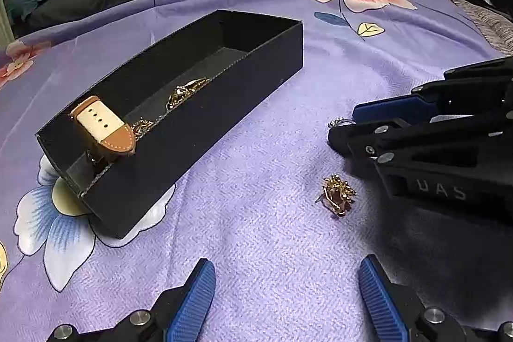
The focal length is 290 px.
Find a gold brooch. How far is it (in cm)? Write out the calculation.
Location: (336, 194)
Endpoints: (322, 185), (351, 206)
Size in the image = sqrt((351 - 322)^2 + (206 - 185)^2) = 36 px
Physical size: about 1.9 cm
Depth = focal length * physical size / size in the image = 290 * 1.9 / 36 = 15.3 cm
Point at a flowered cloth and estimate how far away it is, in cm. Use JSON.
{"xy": [280, 339], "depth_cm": 10.4}
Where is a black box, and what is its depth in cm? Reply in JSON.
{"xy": [195, 134], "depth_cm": 15.7}
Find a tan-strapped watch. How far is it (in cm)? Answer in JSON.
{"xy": [102, 125], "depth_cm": 11.3}
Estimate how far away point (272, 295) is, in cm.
11.6
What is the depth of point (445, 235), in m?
0.127
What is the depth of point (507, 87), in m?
0.100
